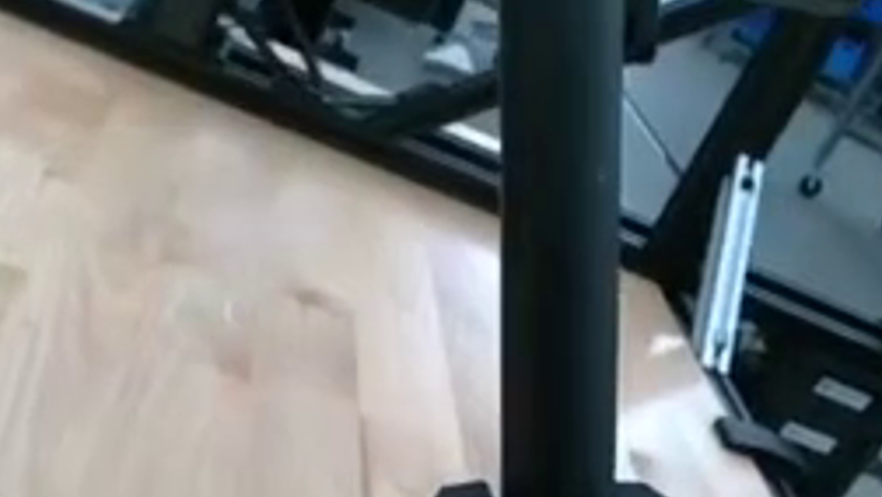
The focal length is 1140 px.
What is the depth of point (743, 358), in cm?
81.9
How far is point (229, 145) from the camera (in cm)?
63.9
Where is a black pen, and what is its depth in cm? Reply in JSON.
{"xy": [554, 103], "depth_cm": 9.1}
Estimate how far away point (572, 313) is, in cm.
9.4
